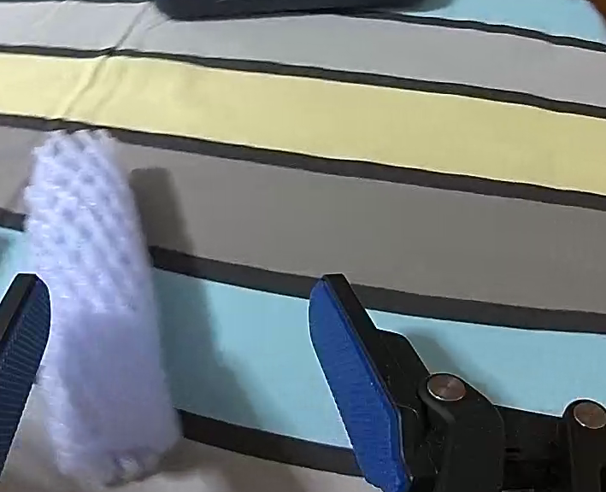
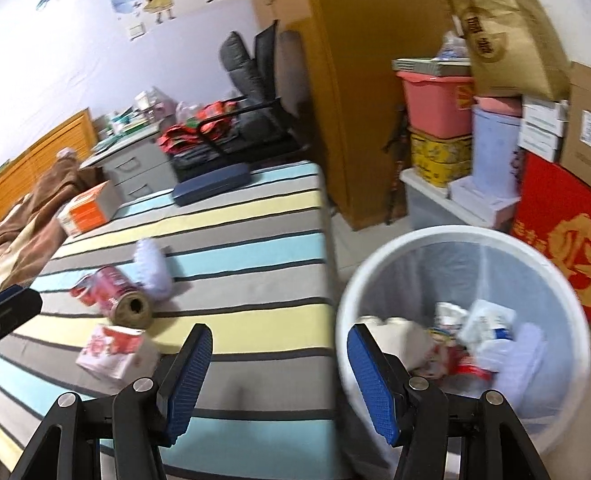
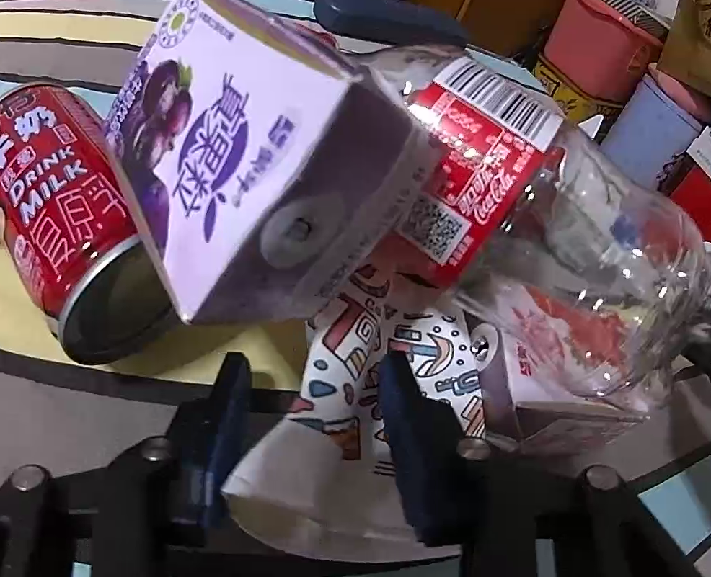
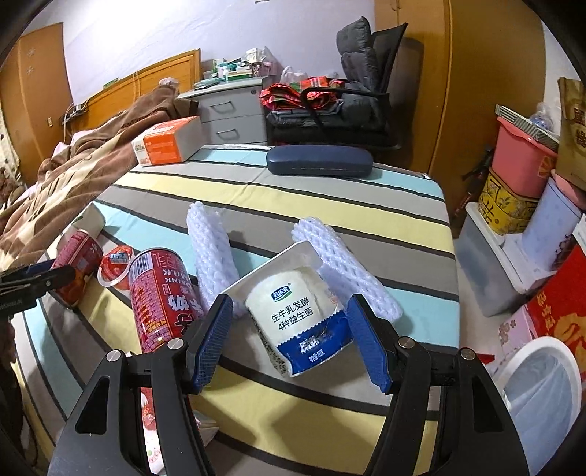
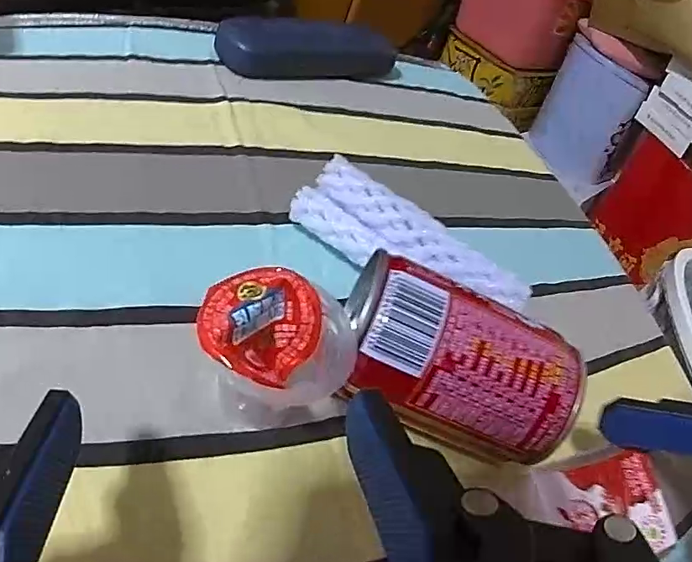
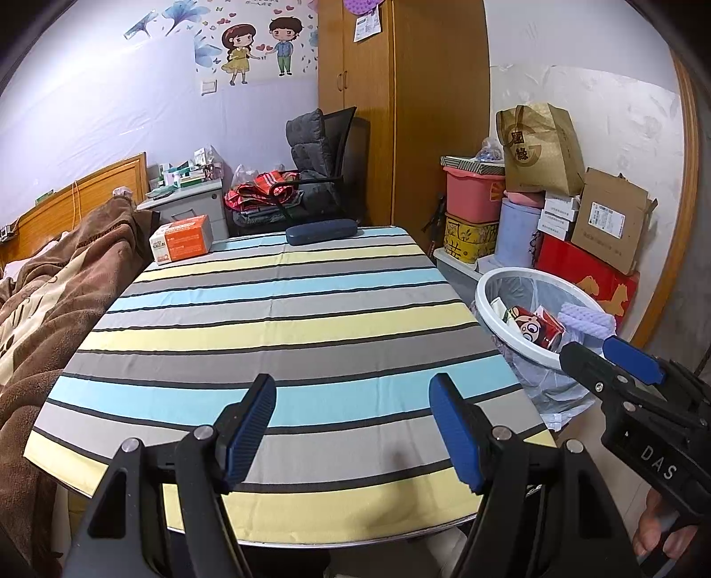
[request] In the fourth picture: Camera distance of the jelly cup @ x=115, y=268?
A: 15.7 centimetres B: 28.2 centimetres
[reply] A
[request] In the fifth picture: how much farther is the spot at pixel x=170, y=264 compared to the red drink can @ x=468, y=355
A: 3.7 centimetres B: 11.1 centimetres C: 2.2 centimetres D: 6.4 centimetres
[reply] A
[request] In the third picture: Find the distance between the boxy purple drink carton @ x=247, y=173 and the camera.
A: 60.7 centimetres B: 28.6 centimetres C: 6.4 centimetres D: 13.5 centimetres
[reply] C
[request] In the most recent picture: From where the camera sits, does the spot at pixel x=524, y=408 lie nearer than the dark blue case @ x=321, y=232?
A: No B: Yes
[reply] B
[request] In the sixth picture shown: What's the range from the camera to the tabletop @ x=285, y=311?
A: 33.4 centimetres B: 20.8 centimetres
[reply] A
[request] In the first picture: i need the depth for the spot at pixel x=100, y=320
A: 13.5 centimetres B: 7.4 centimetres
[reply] A
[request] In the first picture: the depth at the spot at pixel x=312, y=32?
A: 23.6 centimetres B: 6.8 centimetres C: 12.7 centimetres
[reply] A
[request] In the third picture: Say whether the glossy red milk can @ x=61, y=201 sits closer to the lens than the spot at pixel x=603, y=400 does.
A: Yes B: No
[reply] A
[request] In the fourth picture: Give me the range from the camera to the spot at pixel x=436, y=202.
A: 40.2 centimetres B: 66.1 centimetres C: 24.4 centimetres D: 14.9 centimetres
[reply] C
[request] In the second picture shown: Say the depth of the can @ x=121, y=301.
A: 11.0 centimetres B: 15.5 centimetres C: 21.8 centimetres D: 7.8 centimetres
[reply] C
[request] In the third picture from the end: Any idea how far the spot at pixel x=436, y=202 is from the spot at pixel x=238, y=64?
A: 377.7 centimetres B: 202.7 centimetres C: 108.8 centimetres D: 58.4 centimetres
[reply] C
